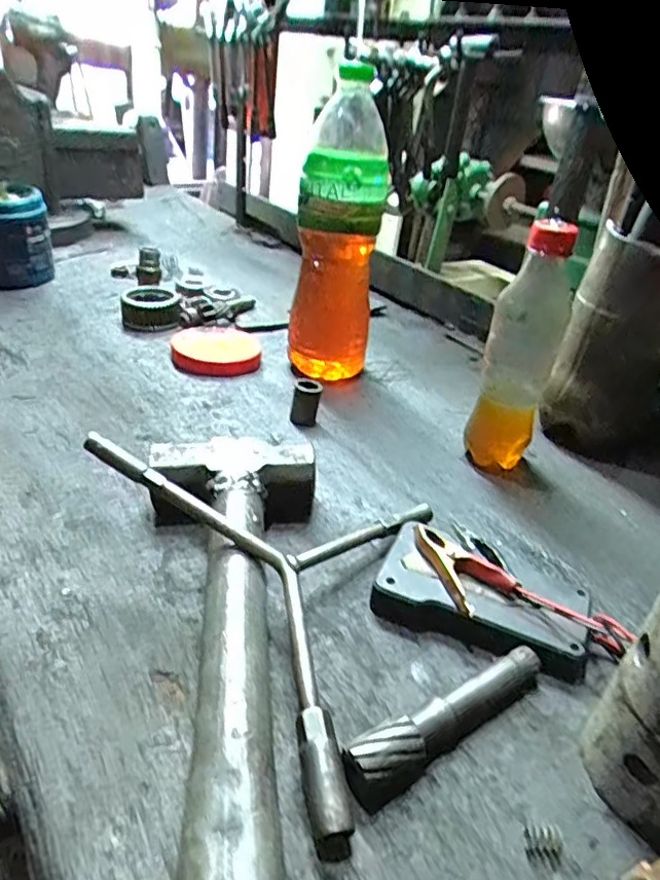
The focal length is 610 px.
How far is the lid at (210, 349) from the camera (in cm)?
62.2
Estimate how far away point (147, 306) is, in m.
0.64
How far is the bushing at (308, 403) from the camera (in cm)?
52.2
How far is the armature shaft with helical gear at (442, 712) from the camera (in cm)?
29.2
